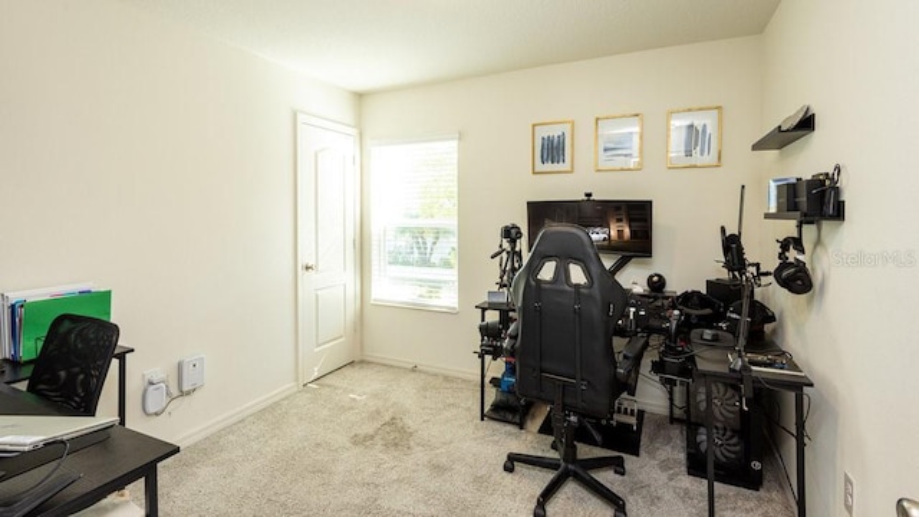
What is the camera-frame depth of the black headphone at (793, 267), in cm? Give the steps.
Opposite edges: (784, 237), (799, 294)
True size parallel to the image plane ~ 25.2 cm
Size in pixels = sqrt((799 - 784)**2 + (294 - 237)**2) = 59 px
Focal length ~ 450 px
Distance = focal length * true size / size in pixels = 450 * 25.2 / 59 = 192.2 cm
